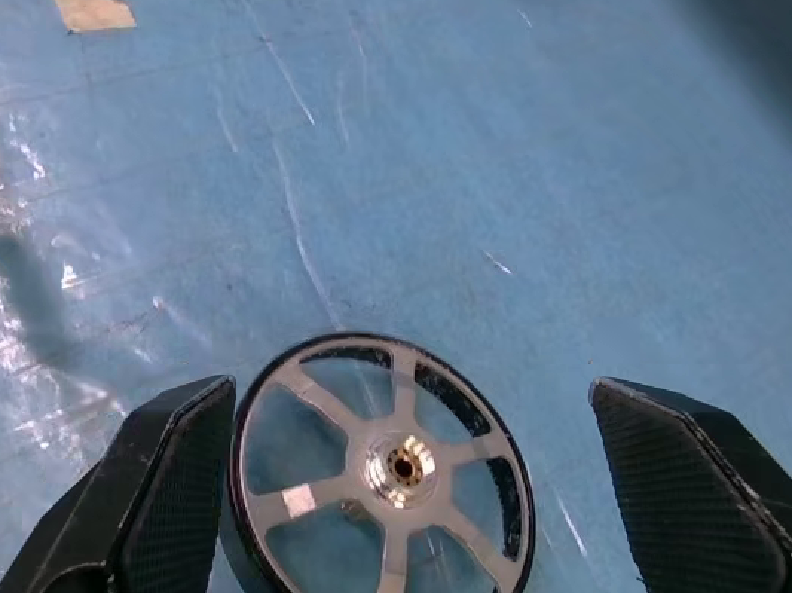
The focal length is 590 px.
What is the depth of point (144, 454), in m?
0.07
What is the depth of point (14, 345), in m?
0.16
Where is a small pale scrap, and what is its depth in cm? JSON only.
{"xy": [85, 12], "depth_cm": 21.8}
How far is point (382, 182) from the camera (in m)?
0.22
